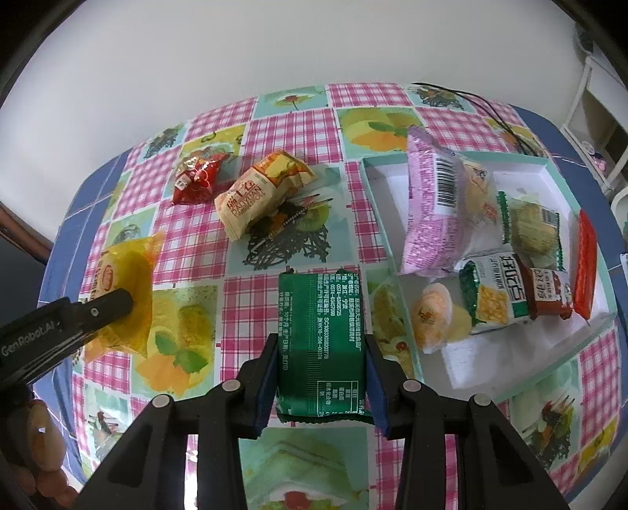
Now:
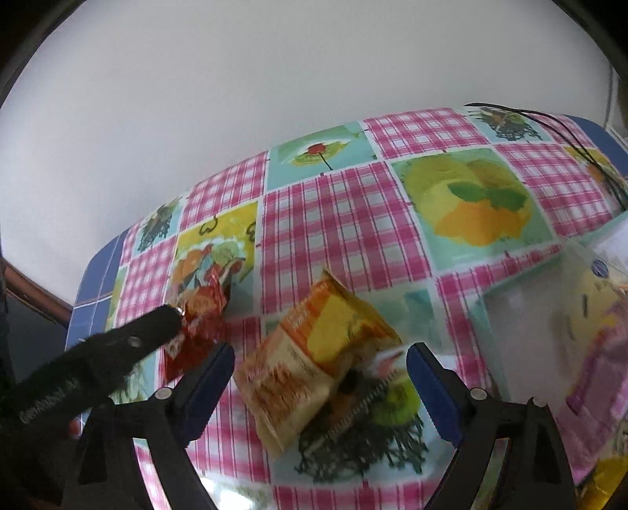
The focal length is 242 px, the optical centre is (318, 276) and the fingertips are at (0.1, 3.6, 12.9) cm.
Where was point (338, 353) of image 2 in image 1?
[280, 173]
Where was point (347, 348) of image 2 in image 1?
[285, 174]
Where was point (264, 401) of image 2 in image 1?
[235, 200]
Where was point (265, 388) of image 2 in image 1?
[238, 192]
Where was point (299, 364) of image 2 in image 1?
[259, 179]
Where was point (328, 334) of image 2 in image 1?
[276, 166]
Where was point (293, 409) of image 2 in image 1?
[251, 204]
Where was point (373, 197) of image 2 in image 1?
[319, 124]
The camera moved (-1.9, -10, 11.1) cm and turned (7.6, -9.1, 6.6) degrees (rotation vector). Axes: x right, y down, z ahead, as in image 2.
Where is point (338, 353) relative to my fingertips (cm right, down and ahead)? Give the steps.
Match in image 1: (280, 173)
Lens distortion: too large to triangulate
Depth by eye: about 11.1 cm
Right of the camera: about 1.0 cm
Down from the camera: about 3.7 cm
From the fingertips = (right, down, depth) - fingertips = (1.0, 3.7, 11.1) - (0.1, 3.6, 12.9) = (0.9, 0.1, -1.8) cm
Would closing now pinch that exact spot? yes
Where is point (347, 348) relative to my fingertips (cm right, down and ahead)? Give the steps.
Match in image 1: (285, 174)
Lens distortion: too large to triangulate
Depth by eye: about 11.2 cm
Right of the camera: about 1.4 cm
Down from the camera: about 3.5 cm
From the fingertips = (right, down, depth) - fingertips = (1.4, 3.5, 11.2) - (0.1, 3.6, 12.9) = (1.3, -0.1, -1.7) cm
Would closing now pinch that exact spot? yes
